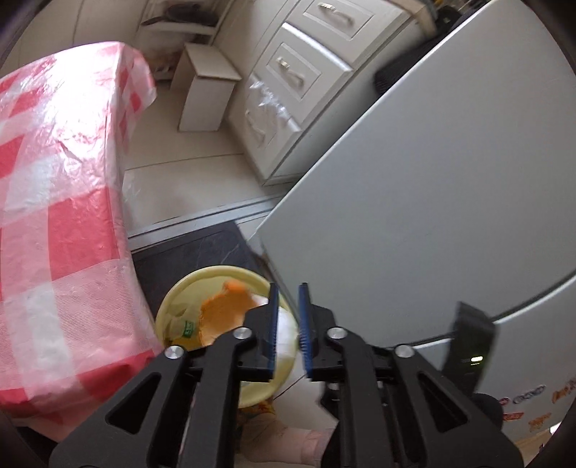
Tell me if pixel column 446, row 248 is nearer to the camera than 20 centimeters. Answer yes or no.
no

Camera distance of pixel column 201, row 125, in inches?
29.8 inches

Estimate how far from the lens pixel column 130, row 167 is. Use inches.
22.4 inches

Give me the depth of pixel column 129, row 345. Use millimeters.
85 millimeters

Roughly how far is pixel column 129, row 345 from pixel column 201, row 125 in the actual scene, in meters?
0.869 meters

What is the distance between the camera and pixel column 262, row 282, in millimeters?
343 millimeters

